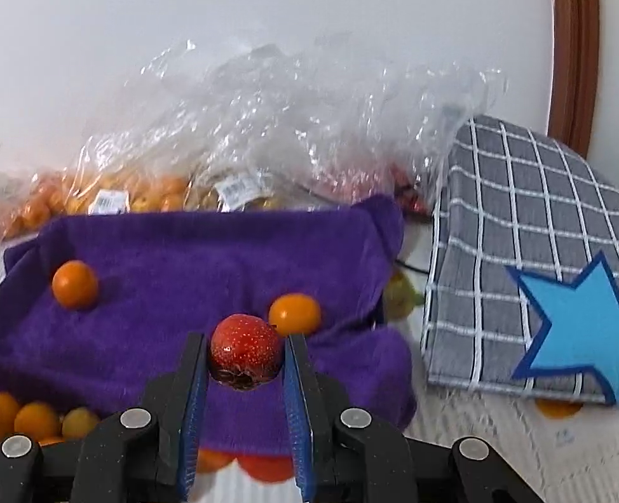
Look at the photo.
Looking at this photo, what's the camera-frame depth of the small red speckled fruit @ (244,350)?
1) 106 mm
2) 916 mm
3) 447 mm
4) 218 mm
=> 1) 106 mm
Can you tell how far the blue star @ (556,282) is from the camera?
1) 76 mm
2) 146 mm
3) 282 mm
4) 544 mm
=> 3) 282 mm
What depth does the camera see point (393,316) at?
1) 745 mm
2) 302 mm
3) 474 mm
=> 2) 302 mm
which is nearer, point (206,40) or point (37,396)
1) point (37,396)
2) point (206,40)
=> 1) point (37,396)
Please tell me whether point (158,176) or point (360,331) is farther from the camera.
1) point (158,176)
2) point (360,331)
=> 1) point (158,176)
